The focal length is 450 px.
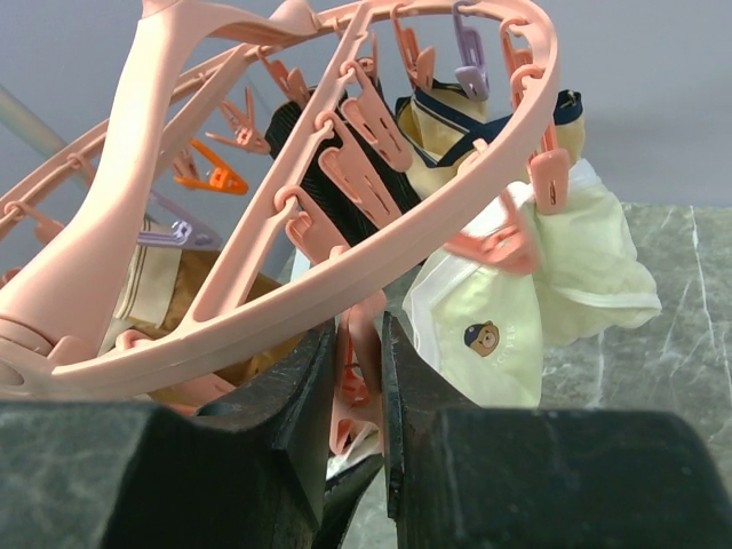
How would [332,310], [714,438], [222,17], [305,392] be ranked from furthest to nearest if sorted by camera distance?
[714,438] > [222,17] > [332,310] > [305,392]

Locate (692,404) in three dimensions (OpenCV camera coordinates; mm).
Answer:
(296, 123, 414)

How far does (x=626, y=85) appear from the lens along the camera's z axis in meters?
0.449

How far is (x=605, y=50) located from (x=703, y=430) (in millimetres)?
365

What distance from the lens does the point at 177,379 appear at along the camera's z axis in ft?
0.418

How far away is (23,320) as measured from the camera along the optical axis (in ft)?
0.429

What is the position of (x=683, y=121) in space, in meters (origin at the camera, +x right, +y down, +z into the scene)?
(0.317, -0.154, 0.456)

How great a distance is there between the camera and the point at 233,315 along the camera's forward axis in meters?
0.119

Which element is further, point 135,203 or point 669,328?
point 669,328

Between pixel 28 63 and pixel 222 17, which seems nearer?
pixel 222 17

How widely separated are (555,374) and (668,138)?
0.281m

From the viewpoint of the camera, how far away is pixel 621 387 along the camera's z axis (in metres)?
0.445

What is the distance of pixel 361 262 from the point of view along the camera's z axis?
120mm

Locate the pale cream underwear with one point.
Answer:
(492, 332)

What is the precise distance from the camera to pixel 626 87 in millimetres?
452

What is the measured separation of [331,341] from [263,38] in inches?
7.01

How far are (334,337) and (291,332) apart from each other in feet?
0.041

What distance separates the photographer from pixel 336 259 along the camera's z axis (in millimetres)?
119
